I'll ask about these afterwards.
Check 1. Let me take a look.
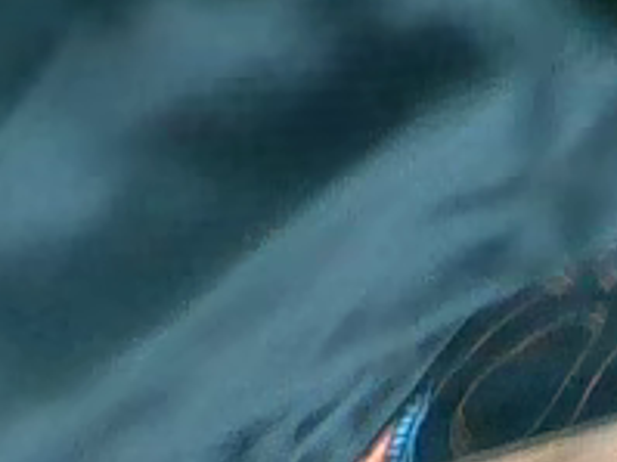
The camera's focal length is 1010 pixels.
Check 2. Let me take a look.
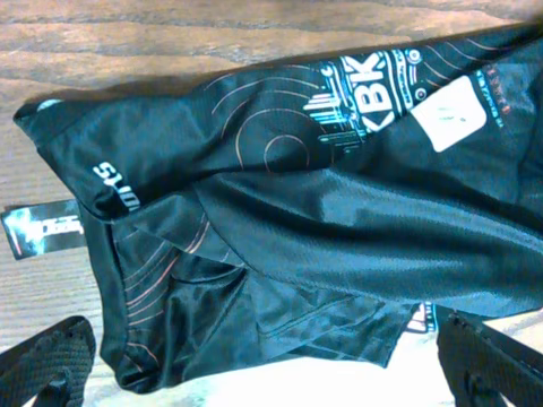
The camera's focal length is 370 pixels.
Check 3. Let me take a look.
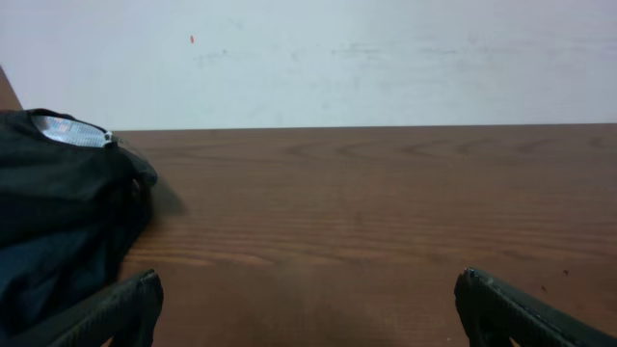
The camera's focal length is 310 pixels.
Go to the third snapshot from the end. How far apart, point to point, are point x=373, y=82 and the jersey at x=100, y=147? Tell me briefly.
roughly 0.048 m
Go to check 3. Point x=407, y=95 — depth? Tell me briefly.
That's 0.587 m.
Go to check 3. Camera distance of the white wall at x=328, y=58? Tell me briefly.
The white wall at x=328, y=58 sits about 0.555 m away.
